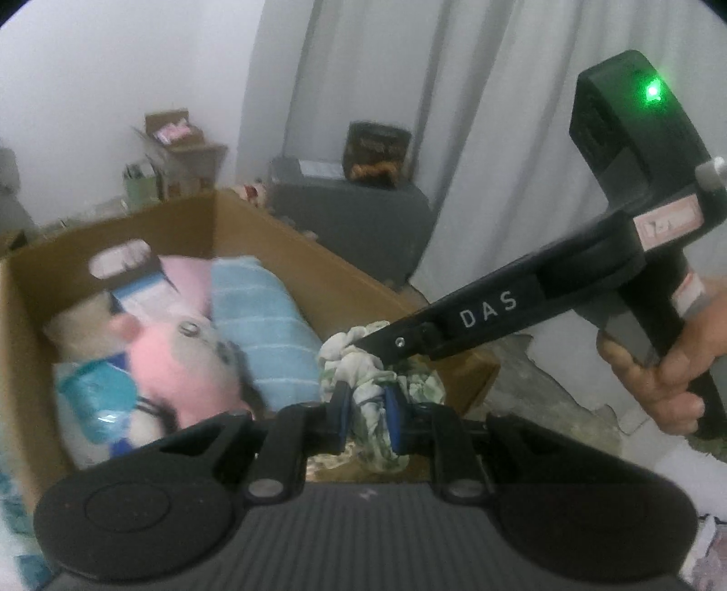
For this image, determine the depth of the grey cabinet @ (x=355, y=223).
Answer: 111 centimetres
Please tell me the depth of the plush @ (x=168, y=364) as seen from the camera.
Answer: 20 centimetres
Say the depth of the cardboard box @ (x=296, y=237).
Answer: 31 centimetres
camera to the white-and-green patterned cloth @ (x=364, y=396) distance pls
Answer: 14 centimetres
How far away does the spot at (x=290, y=388) sit from the point where this was shot?
Answer: 26 centimetres
The spot at (x=553, y=444) is how far from the camera?
Answer: 7 centimetres
Could you estimate how much farther the spot at (x=259, y=87) is from the camera than the spot at (x=341, y=471)?
Answer: 101 centimetres
Give the depth of the spot at (x=172, y=348) relative to the camera.
Answer: 20 centimetres
